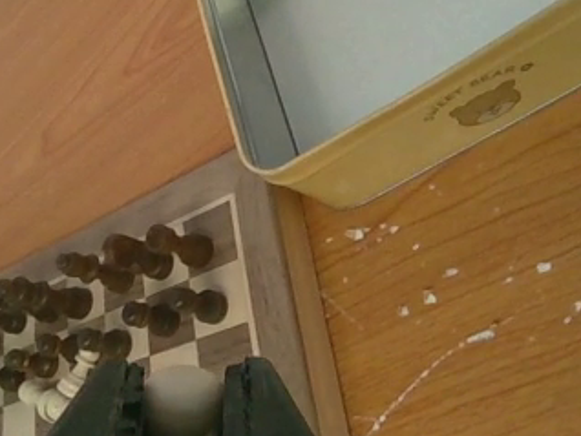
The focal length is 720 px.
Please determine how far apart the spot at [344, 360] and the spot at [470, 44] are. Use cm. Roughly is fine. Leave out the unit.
14
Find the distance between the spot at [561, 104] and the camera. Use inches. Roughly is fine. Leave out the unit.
11
